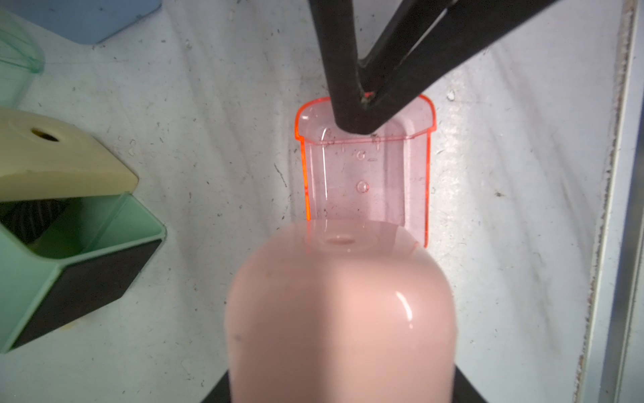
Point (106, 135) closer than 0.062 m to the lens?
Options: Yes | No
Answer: No
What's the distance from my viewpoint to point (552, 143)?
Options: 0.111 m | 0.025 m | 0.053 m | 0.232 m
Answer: 0.111 m
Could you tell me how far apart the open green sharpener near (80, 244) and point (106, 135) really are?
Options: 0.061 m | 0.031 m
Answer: 0.061 m
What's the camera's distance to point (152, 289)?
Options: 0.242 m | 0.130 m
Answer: 0.130 m
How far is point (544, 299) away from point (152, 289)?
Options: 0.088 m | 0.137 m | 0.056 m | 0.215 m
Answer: 0.215 m
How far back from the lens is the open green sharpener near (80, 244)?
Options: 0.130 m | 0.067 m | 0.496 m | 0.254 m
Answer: 0.130 m
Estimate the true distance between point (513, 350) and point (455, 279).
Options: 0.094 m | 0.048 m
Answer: 0.048 m
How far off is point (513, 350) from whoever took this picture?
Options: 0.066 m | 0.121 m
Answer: 0.121 m
